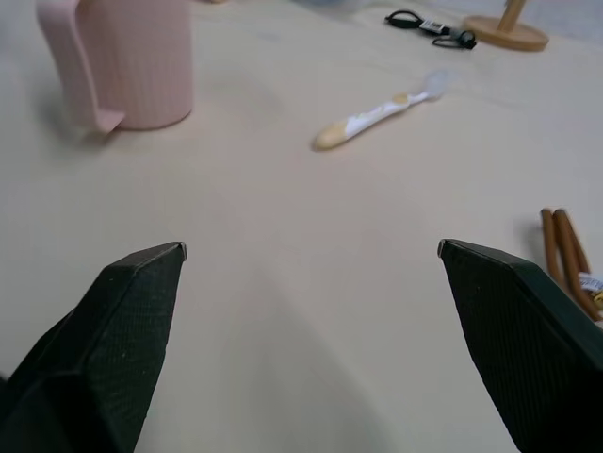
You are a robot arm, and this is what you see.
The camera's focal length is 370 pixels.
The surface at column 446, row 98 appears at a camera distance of 35 cm.
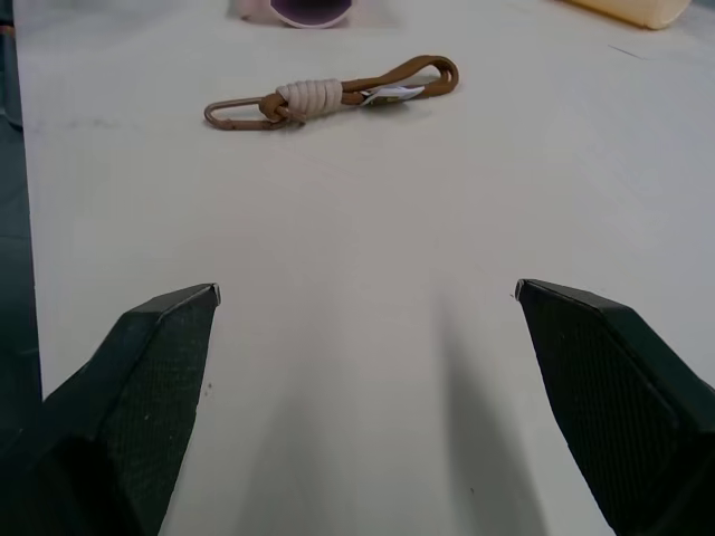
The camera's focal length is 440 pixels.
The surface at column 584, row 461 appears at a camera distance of 8 cm.
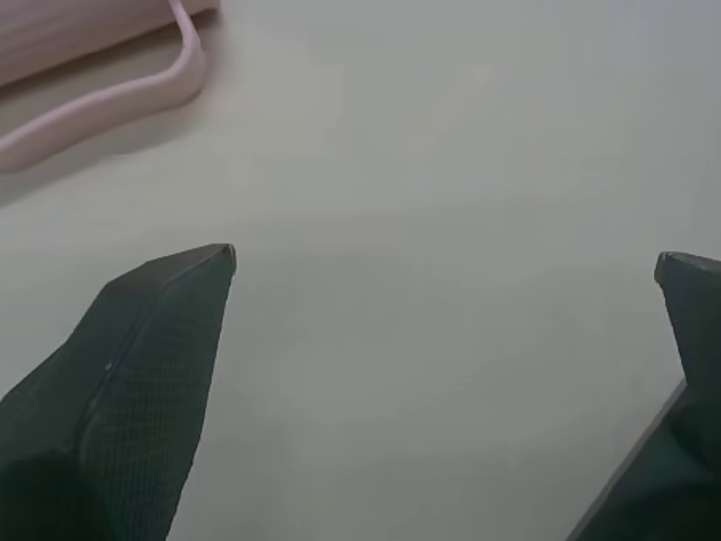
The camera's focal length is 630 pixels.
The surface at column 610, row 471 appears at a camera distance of 12 cm.
